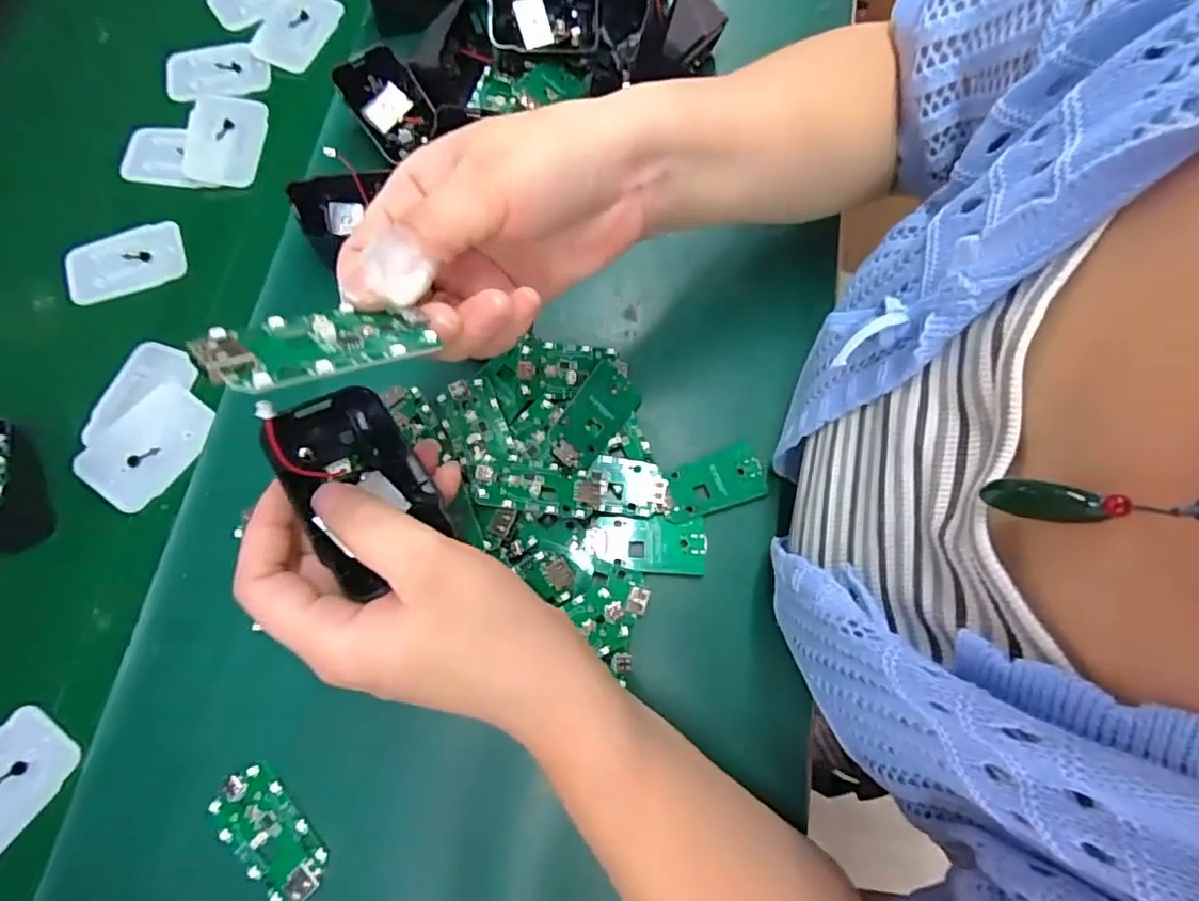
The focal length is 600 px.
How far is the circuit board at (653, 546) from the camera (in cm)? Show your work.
Opposite edges: (582, 542), (707, 548)
Physical span ≈ 6.7 cm
Apparent span = √((707 − 582)² + (548 − 542)²) = 125 px
Distance from the camera = focal length × physical span / apparent span = 600 × 6.7 / 125 = 32.2 cm
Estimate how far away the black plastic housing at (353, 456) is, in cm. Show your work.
Opposite edges: (267, 403), (367, 602)
Physical span ≈ 8.0 cm
Apparent span = √((367 − 267)² + (602 − 403)²) = 223 px
Distance from the camera = focal length × physical span / apparent span = 600 × 8.0 / 223 = 21.5 cm
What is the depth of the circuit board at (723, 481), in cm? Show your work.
Opposite edges: (670, 499), (766, 465)
Physical span ≈ 5.6 cm
Apparent span = √((766 − 670)² + (499 − 465)²) = 102 px
Distance from the camera = focal length × physical span / apparent span = 600 × 5.6 / 102 = 32.9 cm
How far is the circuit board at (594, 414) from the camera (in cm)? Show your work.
Opposite edges: (624, 375), (559, 464)
Physical span ≈ 6.1 cm
Apparent span = √((624 − 559)² + (464 − 375)²) = 110 px
Distance from the camera = focal length × physical span / apparent span = 600 × 6.1 / 110 = 33.3 cm
